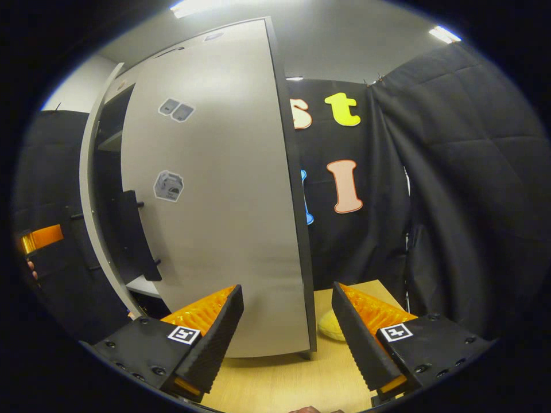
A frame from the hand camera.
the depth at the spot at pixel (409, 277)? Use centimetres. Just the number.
67.0
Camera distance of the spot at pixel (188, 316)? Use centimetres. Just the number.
8.4
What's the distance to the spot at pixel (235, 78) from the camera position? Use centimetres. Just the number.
19.3
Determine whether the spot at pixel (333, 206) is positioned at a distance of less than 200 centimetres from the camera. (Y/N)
Y
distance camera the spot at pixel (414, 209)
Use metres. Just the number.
0.724
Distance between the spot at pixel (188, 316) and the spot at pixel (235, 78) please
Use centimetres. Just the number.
30.0
